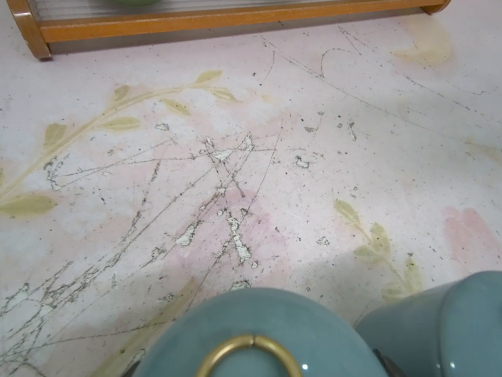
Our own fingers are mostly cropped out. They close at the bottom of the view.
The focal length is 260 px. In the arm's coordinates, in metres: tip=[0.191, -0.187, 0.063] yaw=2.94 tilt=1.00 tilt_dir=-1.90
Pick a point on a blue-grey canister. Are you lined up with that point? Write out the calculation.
Blue-grey canister: pixel (329, 362)
Spot straight below the gripper: (260, 374)
Gap right in the image: about 0.012 m
Gap up in the image: about 0.002 m
Image right, in the arm's axes = (cos(yaw), sin(yaw)) = (cos(2.94), sin(2.94)) = (-0.980, 0.200)
Image up, in the arm's axes = (-sin(yaw), cos(yaw)) = (-0.200, -0.980)
Move = gap right * image right + gap up * image up = 0.012 * (-0.980, 0.200) + 0.002 * (-0.200, -0.980) = (-0.012, 0.000) m
Goal = tip + move = (0.191, -0.187) + (-0.012, 0.000) = (0.179, -0.187) m
Distance to move = sqrt((-0.012)^2 + 0.000^2) = 0.012 m
Lined up (within 0.02 m)? 0.012 < 0.02, so yes
